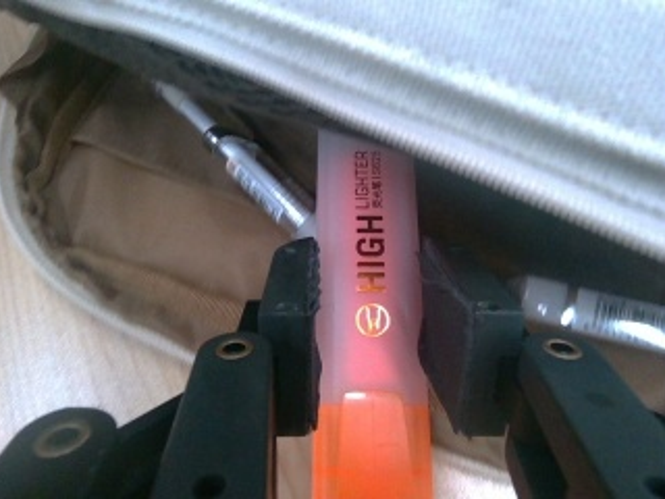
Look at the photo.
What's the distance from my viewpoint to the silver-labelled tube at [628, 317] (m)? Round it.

The silver-labelled tube at [628, 317] sits about 0.11 meters away.

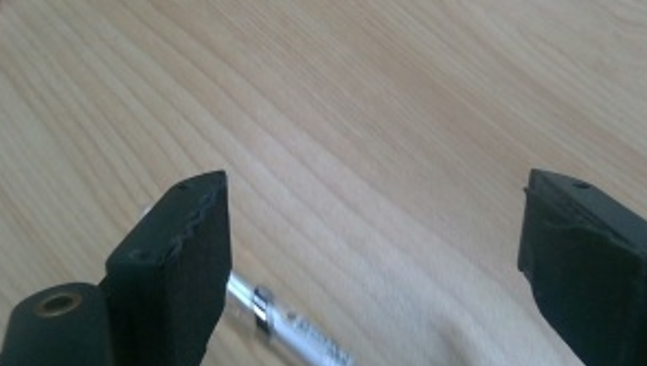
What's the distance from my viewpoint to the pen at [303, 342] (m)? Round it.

The pen at [303, 342] sits about 0.14 meters away.

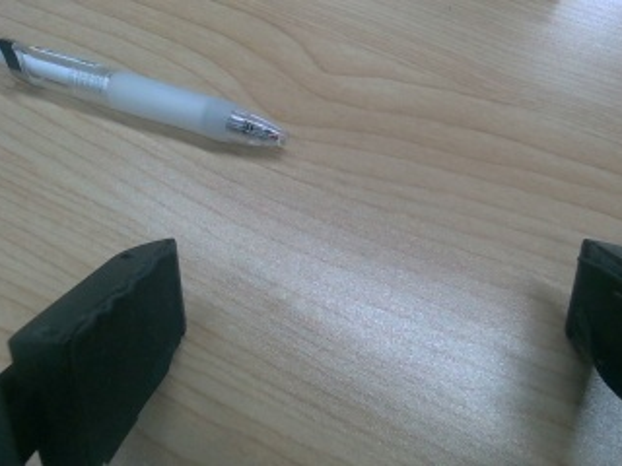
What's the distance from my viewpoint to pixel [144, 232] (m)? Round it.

Pixel [144, 232] sits about 0.12 meters away.

